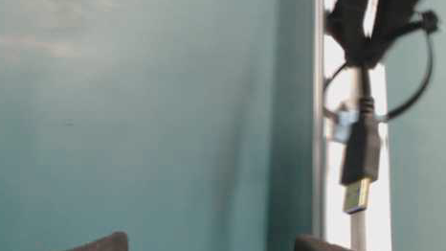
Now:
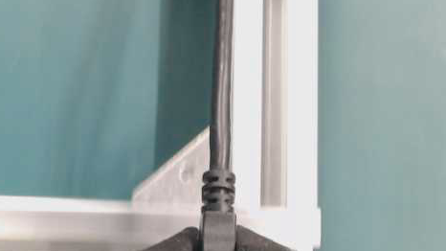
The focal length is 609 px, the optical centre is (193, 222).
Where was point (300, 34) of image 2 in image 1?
[374, 245]
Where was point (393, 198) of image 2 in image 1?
out of view
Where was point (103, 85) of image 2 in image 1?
out of view
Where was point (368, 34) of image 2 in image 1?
[423, 244]
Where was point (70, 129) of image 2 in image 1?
out of view
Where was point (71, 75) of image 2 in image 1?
out of view
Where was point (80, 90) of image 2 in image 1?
out of view
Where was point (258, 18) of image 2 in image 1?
[342, 233]
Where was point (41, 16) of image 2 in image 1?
[176, 225]
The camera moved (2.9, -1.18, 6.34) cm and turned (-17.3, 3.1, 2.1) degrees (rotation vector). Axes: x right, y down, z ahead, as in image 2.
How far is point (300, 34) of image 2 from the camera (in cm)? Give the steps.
Match in image 1: (374, 245)
Lens distortion: small
Corrected for the turn = (374, 245) rotated by (17.3, -3.1, -2.1) degrees = (342, 52)
Parallax in x = 342 - 300 = 42 px
Pixels from centre = 342 - 193 = 149 px
Depth = (focal length * move right - pixels from centre * move ahead) / parallax = (609 * 2.9 - 149 * 6.34) / 42 = (1766.1 - 944.66) / 42 = 821.44 / 42 = 19.6 cm
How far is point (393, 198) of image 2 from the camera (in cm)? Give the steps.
Match in image 1: out of view, so can't triangulate
Depth ≈ 22.6 cm
